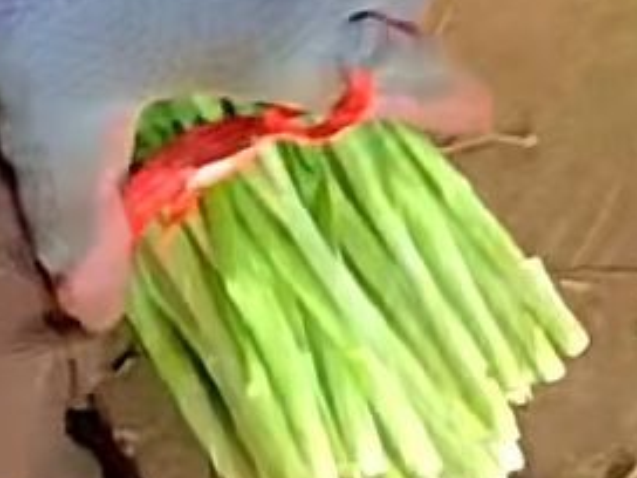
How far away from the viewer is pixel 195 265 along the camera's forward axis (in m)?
0.31

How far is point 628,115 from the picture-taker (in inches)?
15.96

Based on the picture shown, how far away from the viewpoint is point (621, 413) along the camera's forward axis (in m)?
0.38

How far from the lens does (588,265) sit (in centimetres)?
39.3

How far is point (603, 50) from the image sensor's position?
0.41 meters

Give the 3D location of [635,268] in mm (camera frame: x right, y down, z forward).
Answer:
(88, 8, 394)

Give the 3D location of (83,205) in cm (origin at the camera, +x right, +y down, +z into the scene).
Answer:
(-5.3, -0.8, 31.7)

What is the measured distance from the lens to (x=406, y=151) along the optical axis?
0.34 m

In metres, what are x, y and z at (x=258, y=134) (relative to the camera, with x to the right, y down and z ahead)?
(-0.014, -0.024, 0.320)

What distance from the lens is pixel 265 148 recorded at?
319 mm

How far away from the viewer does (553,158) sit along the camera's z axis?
1.312 feet

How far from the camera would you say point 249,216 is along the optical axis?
12.51 inches
